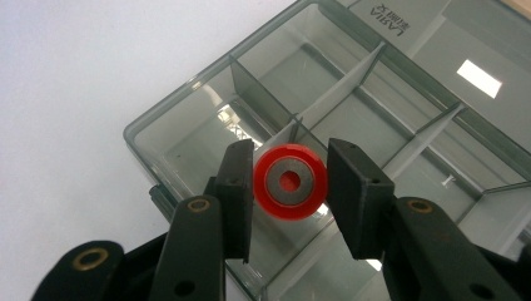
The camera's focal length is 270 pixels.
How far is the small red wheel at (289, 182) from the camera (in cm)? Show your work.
Physical span: about 2.5 cm
Endpoints: (289, 144), (289, 218)
Span in the image = 218 - 144 = 74 px
Distance = focal length * physical span / span in the image = 270 * 2.5 / 74 = 9.1 cm
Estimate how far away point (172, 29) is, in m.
0.191
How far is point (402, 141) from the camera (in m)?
0.165
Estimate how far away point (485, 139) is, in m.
0.132
